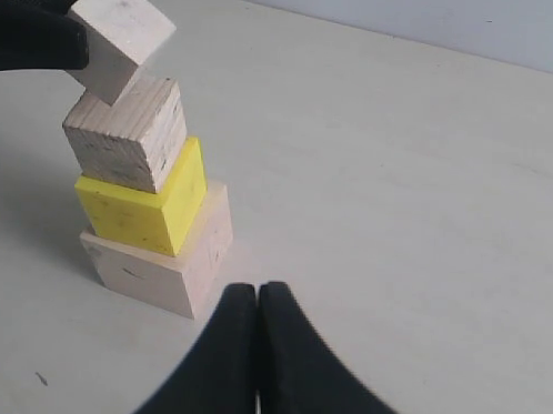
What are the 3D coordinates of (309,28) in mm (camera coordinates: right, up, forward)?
(39, 213, 643)

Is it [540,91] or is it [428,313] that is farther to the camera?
[540,91]

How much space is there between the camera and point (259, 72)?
60.0 centimetres

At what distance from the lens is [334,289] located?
0.448m

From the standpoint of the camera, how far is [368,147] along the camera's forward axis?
53.5 centimetres

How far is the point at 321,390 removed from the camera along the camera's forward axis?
0.078 metres

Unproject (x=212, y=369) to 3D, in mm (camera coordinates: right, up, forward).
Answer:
(-10, -24, 84)

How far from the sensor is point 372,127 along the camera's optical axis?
0.551m

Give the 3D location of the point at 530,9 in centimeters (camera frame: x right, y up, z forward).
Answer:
(24.9, 19.5, 54.5)

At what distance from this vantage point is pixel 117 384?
1.330ft

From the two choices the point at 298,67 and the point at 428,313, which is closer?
the point at 428,313

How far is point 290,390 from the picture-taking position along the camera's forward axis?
0.257 feet

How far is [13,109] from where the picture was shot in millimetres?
569

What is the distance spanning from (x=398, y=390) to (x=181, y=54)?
16.57 inches

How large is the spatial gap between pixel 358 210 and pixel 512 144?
0.170 metres

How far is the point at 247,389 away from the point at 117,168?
25.2cm

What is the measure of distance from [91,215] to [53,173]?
19.2 cm

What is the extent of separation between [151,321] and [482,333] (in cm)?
25.1

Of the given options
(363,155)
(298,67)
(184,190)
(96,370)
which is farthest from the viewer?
(298,67)

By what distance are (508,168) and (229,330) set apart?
1.580 ft

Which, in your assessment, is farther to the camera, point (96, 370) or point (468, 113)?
point (468, 113)

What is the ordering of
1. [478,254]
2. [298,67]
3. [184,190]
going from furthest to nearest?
[298,67]
[478,254]
[184,190]

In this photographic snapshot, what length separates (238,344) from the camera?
0.091 metres
